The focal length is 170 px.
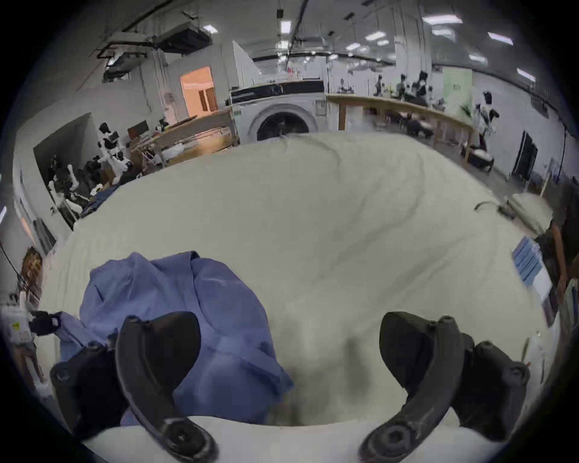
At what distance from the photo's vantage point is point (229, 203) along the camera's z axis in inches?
12.90

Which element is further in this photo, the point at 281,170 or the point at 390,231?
the point at 281,170

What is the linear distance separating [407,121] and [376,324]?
420.4 centimetres

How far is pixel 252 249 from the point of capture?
23.7cm

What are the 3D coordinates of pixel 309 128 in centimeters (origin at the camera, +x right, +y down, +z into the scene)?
(13.1, -68.0, 100.0)

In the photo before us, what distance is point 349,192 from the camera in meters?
0.309

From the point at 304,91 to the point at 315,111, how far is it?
154 mm

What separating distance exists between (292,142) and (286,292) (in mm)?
564

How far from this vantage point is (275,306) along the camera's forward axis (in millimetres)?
175

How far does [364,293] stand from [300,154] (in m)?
0.424

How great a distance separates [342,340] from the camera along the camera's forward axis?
5.51 inches

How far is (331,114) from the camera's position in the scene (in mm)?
941

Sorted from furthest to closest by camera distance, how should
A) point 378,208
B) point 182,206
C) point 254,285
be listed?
point 182,206, point 378,208, point 254,285

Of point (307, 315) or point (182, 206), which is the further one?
point (182, 206)

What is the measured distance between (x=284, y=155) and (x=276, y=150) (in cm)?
8.1

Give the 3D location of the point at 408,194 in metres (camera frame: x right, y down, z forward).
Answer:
(0.243, -0.076, 0.290)

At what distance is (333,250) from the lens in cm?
22.0

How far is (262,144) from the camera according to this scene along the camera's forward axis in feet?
2.094

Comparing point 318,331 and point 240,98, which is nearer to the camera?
point 318,331

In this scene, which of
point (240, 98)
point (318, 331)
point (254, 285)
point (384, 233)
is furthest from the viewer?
point (240, 98)

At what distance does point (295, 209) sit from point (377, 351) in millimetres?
235

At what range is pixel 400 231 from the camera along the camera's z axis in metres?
0.226

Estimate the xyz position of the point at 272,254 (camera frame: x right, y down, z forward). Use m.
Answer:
(-0.022, 0.031, 0.226)
